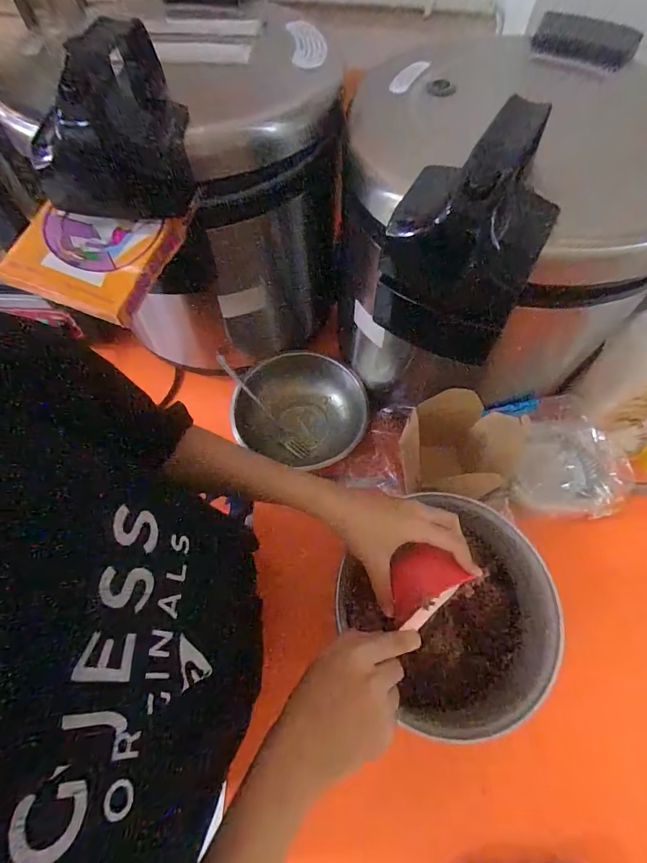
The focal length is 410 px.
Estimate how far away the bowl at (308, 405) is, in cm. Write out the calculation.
Endpoints: (230, 412), (369, 412)
Actual size ≈ 22.7 cm
Apparent size = 369 - 230 = 139 px
Distance = focal length · actual size / apparent size = 410 · 22.7 / 139 = 67.0 cm
